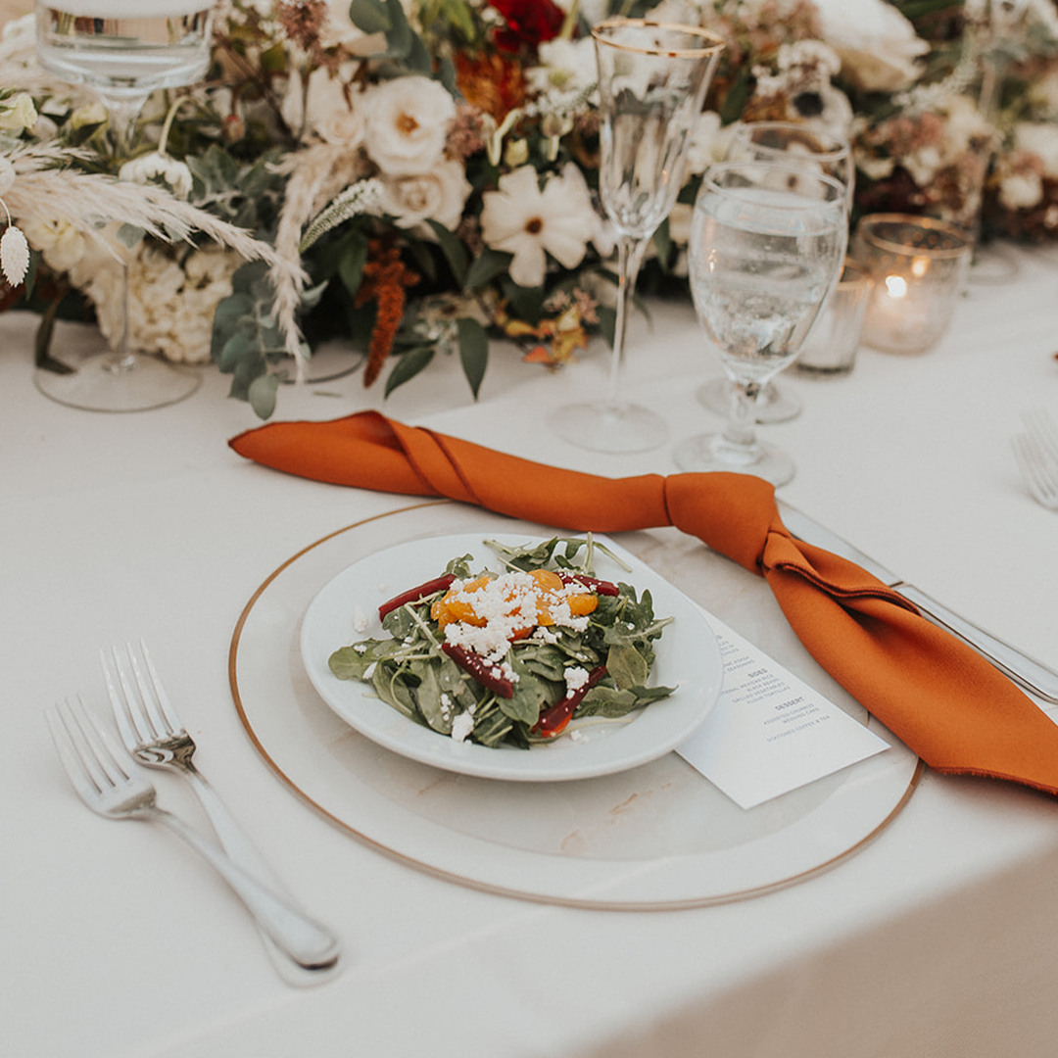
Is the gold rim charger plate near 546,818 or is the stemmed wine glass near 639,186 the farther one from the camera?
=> the stemmed wine glass
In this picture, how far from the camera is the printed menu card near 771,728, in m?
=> 0.758 m
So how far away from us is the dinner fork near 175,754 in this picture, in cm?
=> 71.9 cm
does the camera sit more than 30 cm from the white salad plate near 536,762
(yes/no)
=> yes
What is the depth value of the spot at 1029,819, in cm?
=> 72.8 cm
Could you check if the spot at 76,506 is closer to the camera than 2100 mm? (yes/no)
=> yes
